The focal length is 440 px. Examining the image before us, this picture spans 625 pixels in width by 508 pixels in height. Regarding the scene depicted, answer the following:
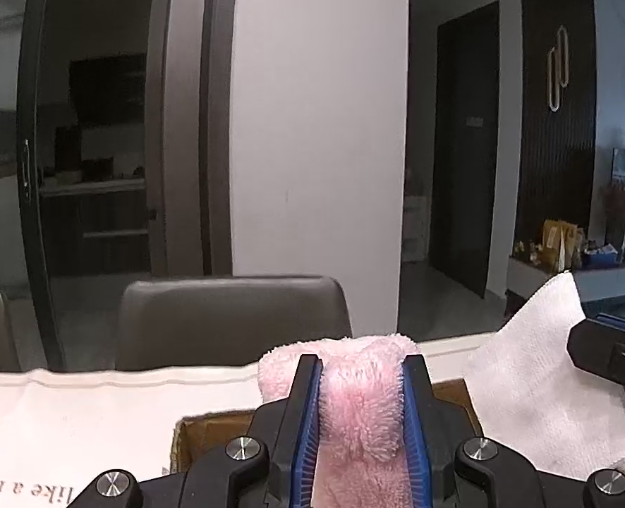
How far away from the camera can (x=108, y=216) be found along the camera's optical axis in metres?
3.010

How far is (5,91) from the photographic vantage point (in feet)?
7.663

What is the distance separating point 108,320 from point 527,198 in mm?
2636

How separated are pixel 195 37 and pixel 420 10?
104.32 inches

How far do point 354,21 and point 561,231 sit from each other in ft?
5.434

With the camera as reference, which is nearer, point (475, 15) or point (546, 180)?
point (546, 180)

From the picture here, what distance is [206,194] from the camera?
4.431 feet

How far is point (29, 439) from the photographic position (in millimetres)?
401

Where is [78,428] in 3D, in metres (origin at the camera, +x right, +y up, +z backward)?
(-0.288, -0.206, -0.439)

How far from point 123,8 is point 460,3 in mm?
2604

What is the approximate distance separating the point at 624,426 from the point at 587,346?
1.48 inches

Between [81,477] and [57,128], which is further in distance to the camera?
[57,128]

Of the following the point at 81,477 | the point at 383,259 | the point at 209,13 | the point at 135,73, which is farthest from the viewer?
the point at 135,73

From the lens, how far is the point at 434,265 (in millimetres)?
3595

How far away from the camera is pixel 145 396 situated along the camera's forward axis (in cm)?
51.9

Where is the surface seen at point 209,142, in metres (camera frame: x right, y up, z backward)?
(-0.326, 0.343, -1.296)

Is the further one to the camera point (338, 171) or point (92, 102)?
point (92, 102)

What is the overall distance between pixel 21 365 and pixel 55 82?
3.169 metres

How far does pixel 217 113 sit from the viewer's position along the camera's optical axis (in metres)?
1.276

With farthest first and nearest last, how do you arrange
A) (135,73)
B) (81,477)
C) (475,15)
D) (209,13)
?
1. (135,73)
2. (475,15)
3. (209,13)
4. (81,477)

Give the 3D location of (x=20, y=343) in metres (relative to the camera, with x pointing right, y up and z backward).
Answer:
(-1.177, -0.345, -1.420)

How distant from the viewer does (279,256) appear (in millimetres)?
1420

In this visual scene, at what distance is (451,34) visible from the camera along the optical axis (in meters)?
2.995
